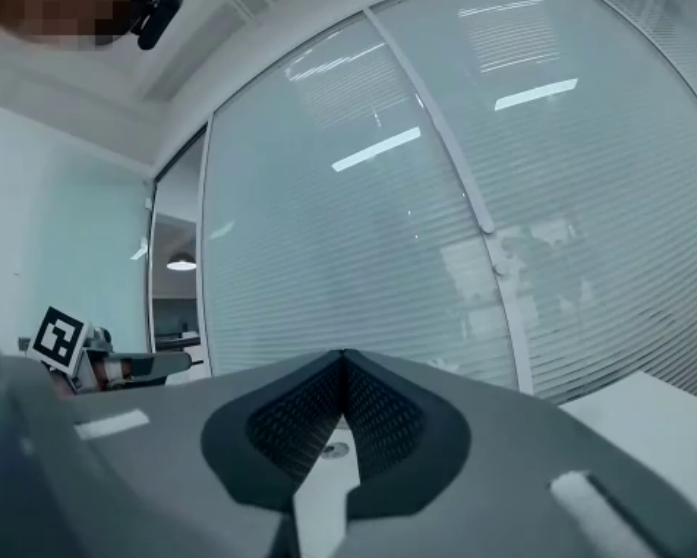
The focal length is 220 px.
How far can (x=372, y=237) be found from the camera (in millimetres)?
576

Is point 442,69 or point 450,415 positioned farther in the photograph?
point 442,69

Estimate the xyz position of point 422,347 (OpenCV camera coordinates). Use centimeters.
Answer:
(17.8, 17.0, 51.9)

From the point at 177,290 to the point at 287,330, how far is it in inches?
121.59

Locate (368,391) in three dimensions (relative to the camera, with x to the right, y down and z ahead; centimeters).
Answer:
(0.9, 5.0, 9.4)

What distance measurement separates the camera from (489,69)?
0.403m

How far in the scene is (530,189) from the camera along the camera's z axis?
39.4cm

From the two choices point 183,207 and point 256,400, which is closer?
point 256,400

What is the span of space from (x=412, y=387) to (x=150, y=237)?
6.914ft

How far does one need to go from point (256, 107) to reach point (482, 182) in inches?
41.56

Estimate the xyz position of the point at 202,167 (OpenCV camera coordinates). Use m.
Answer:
(-0.813, -0.590, 0.980)

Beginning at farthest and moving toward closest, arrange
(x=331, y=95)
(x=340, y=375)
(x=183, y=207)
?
(x=183, y=207) > (x=331, y=95) > (x=340, y=375)

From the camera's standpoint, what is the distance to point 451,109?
464 millimetres

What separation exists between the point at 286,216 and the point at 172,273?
9.674 ft

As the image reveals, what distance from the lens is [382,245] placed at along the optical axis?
56.3 cm

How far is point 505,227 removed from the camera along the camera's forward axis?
0.424 meters

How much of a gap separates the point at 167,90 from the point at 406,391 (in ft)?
10.533

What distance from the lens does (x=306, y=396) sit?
0.088m

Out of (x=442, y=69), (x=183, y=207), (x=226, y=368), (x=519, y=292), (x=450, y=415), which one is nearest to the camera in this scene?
(x=450, y=415)

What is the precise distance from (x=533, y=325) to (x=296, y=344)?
2.072 ft

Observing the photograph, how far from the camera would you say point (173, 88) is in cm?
147.0

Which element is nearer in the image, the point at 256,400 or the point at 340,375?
the point at 256,400

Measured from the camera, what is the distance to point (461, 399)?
6.8cm
